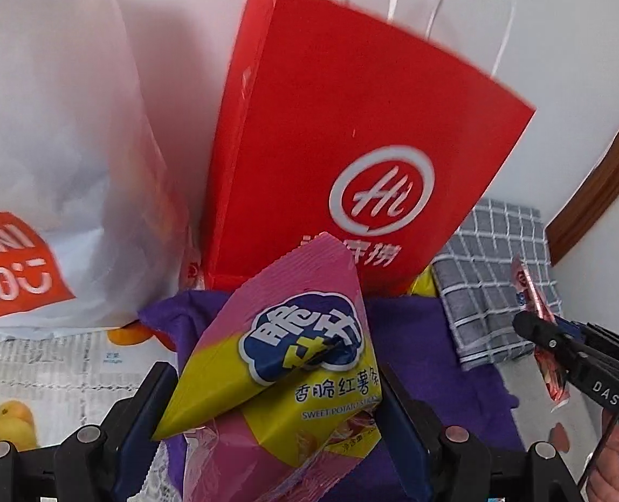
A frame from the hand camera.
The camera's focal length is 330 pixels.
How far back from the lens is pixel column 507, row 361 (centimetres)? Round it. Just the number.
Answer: 39
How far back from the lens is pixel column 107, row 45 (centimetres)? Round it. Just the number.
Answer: 12
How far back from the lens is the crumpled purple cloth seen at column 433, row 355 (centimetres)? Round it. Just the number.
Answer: 34
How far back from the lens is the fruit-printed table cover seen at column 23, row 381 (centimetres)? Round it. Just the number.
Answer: 18
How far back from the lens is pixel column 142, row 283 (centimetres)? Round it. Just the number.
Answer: 22
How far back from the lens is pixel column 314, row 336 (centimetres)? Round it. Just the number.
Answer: 8
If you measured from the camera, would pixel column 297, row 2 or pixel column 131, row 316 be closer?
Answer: pixel column 297, row 2
